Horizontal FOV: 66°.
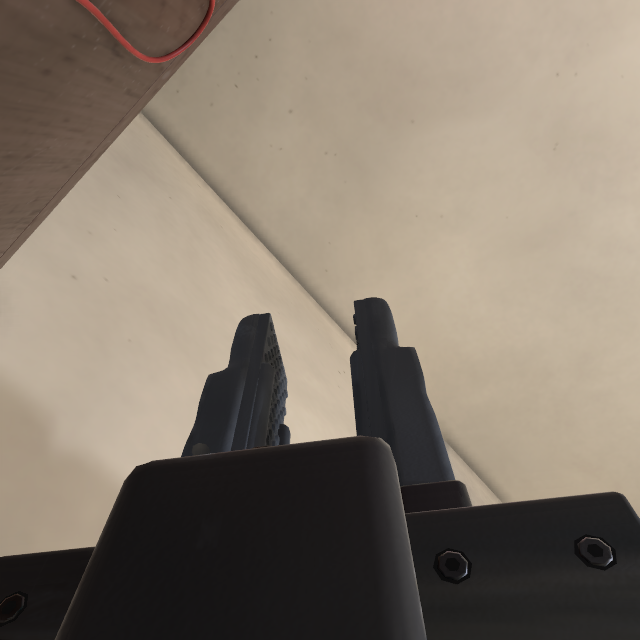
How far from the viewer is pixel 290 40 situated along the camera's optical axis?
1117 mm

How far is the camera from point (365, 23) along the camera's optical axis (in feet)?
3.601

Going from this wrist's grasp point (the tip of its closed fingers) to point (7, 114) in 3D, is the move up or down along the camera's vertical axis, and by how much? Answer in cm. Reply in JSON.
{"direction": "up", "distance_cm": 10.9}

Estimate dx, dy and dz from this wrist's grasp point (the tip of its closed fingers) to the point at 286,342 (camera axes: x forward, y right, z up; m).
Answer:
(0.766, -0.063, -0.035)

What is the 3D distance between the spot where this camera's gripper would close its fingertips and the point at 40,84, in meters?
0.205

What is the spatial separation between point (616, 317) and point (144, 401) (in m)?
1.236

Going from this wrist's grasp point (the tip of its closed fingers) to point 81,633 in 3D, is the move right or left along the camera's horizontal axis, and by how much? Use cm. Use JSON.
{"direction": "left", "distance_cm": 2.0}

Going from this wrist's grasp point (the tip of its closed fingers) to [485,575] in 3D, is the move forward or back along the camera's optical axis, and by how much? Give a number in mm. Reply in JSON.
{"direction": "back", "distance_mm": 97}

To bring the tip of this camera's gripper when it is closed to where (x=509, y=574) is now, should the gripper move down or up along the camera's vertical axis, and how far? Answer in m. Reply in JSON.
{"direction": "down", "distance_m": 0.024}

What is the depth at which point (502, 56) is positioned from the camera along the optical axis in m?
1.102

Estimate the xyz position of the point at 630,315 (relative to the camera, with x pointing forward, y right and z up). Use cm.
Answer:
(127.1, 81.0, 1.2)

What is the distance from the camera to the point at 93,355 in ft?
1.567

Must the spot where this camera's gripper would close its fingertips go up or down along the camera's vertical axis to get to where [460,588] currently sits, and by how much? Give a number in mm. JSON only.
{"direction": "down", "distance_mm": 26}

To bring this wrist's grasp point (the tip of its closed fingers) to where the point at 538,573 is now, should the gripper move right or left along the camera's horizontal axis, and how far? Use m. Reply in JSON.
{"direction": "right", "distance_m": 0.027}

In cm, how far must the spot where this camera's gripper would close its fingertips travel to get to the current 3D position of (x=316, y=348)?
88.8

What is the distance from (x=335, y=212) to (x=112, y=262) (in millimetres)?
711

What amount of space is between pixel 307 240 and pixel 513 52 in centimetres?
63.5

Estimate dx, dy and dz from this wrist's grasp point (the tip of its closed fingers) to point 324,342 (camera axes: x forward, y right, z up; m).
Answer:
(0.962, 0.011, -0.044)

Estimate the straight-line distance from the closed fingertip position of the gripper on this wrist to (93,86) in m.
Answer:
0.230

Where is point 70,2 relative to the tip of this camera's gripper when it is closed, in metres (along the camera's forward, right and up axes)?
(0.053, -0.108, 0.145)
